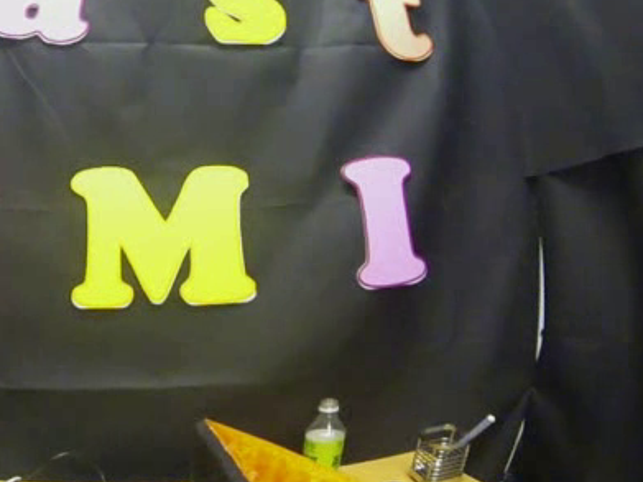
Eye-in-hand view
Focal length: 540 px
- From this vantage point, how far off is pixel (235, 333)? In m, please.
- ~0.941 m.
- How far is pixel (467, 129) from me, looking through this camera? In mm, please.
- ~1189 mm.
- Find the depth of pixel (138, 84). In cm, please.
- ~94.8 cm.
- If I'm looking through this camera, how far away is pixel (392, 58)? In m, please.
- ~1.171 m.
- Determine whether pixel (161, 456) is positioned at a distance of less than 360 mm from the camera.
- No.
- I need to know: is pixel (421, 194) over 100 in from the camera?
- No.
